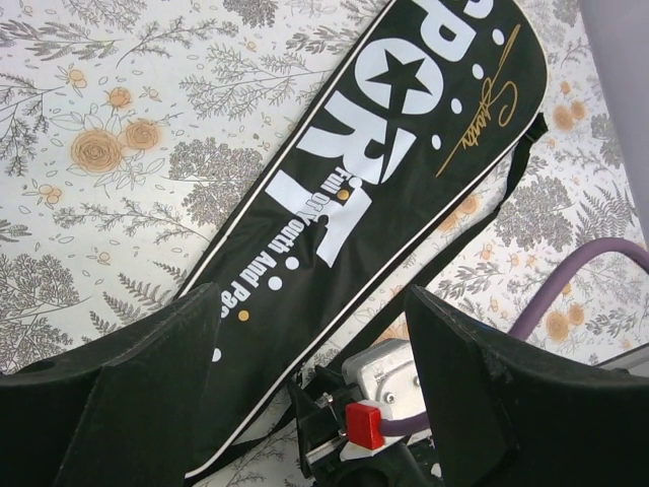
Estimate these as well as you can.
### For the surface at 620,354 and the surface at 274,314, whose distance to the camera is larger?
The surface at 620,354.

### Based on this photo, what's the distance between the surface at 196,206 and the surface at 186,220?
1.6 centimetres.

### If you measured straight from the surface at 232,301 to the surface at 620,354 with a ruler, what would you get?
54.6 centimetres.

### If I'm looking through this camera, how far away is the surface at 296,110?
42.2 centimetres.

### Which is further into the scene, the surface at 196,206 or the surface at 580,138?
The surface at 580,138.

